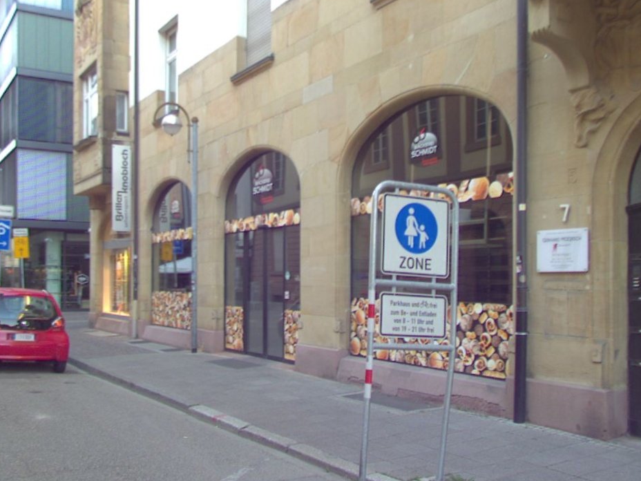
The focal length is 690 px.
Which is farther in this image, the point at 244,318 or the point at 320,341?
the point at 244,318

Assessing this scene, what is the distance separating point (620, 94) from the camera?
6.56 metres

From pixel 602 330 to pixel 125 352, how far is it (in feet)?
33.3

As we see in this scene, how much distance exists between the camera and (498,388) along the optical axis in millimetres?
7544

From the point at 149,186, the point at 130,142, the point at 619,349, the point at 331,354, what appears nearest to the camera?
the point at 619,349

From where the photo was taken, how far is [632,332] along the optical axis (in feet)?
21.8

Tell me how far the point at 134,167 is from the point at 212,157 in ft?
15.3

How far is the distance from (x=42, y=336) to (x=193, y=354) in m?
3.05

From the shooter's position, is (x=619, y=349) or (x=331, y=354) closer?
(x=619, y=349)

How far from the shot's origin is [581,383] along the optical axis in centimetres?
673

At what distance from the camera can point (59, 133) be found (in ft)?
105

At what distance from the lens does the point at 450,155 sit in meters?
5.31

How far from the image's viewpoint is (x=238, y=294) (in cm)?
1363

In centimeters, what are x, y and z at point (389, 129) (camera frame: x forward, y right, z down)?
(988, 93, -149)

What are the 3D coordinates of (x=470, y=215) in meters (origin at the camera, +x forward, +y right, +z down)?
(5.30, 1.09, -0.17)

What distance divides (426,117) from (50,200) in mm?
25414

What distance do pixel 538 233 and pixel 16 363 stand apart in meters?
8.85

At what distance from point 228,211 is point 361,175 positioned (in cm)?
417

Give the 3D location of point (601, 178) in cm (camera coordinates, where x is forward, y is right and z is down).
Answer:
(673, 255, -54)

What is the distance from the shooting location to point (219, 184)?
13.3m

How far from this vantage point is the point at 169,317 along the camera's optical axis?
1579 centimetres

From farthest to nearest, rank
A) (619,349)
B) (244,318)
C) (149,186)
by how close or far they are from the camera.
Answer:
(149,186)
(244,318)
(619,349)

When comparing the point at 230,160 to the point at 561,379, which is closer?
the point at 561,379
